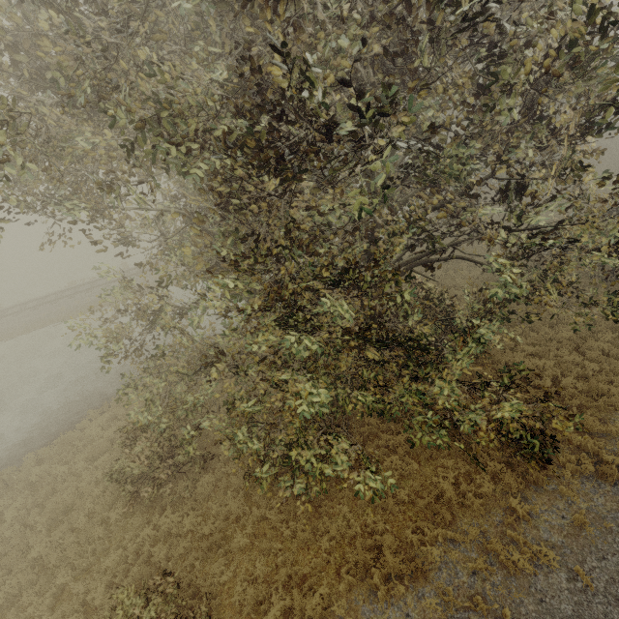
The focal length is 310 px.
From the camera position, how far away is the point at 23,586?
942 cm

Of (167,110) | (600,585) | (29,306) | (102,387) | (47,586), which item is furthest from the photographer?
(29,306)

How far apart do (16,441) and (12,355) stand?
10415 mm

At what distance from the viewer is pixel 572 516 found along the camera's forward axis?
8492 millimetres

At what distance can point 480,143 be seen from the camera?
6008 mm

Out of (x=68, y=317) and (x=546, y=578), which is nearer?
(x=546, y=578)

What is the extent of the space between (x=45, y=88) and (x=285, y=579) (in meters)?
12.4

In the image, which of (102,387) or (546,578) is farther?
(102,387)

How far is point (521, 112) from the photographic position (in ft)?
19.7

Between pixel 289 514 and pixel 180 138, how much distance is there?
35.4 ft

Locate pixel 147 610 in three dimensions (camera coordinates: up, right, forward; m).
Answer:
(-6.52, -3.51, 6.70)

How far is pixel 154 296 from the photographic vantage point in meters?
9.98

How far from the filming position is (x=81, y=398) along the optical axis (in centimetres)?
1669

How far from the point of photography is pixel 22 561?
10.4 meters

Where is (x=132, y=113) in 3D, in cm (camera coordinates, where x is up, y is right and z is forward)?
(251, -227, 396)

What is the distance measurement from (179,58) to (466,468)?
43.5ft

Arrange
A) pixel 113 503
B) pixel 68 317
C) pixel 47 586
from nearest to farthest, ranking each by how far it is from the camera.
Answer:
pixel 47 586 → pixel 113 503 → pixel 68 317

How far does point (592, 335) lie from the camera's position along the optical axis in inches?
532

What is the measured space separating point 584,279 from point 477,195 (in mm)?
14053

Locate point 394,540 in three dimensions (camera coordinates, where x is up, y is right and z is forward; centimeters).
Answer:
(-643, 236, 863)

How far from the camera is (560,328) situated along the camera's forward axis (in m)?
14.0

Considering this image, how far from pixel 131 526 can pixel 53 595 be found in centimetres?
260

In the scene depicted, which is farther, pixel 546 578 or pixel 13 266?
pixel 13 266
